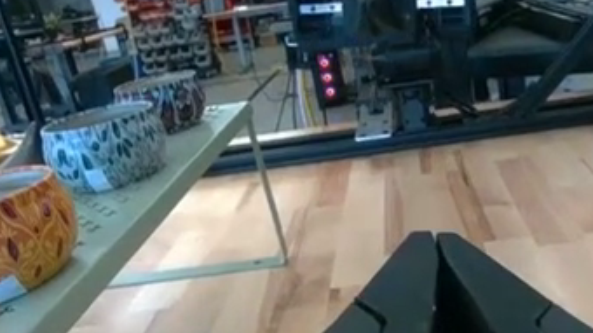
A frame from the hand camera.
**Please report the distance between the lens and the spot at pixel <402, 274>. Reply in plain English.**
The distance between the lens and the spot at pixel <402, 274> is 8.5 cm.

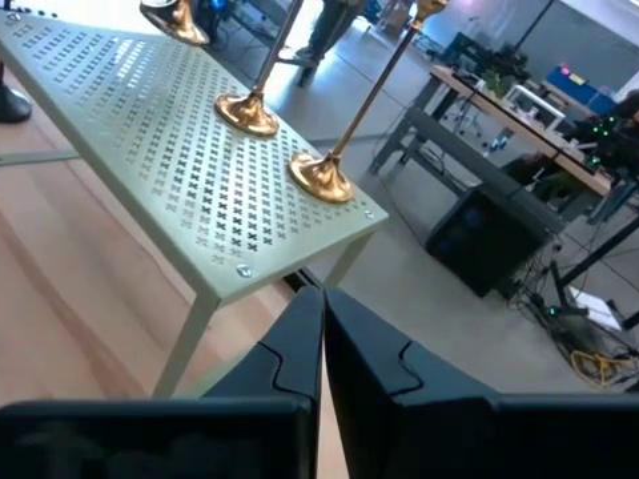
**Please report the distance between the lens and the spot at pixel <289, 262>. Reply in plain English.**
The distance between the lens and the spot at pixel <289, 262> is 29.1 cm.

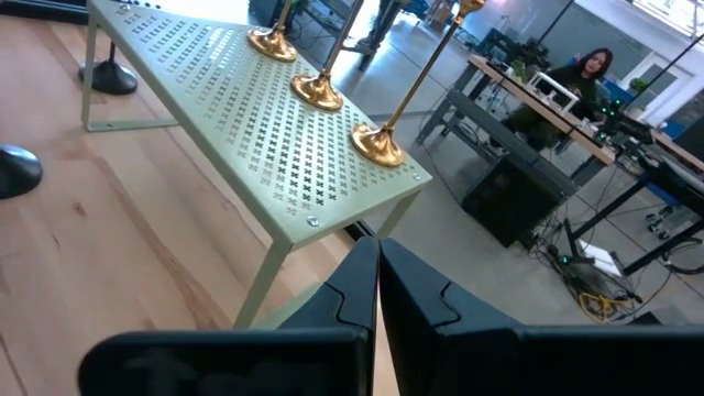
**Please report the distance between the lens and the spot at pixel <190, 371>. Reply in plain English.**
The distance between the lens and the spot at pixel <190, 371> is 3.4 cm.

